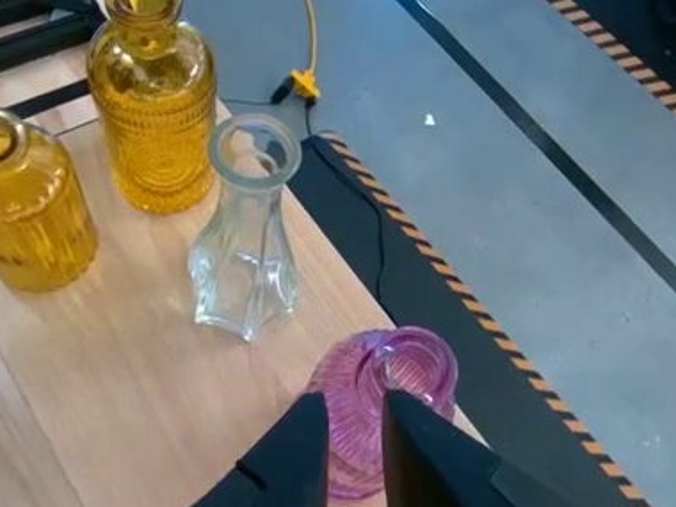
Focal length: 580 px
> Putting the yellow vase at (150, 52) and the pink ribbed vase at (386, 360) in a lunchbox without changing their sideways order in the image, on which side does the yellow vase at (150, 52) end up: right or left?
left
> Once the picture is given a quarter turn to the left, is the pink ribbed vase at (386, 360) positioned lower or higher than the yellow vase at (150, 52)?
higher
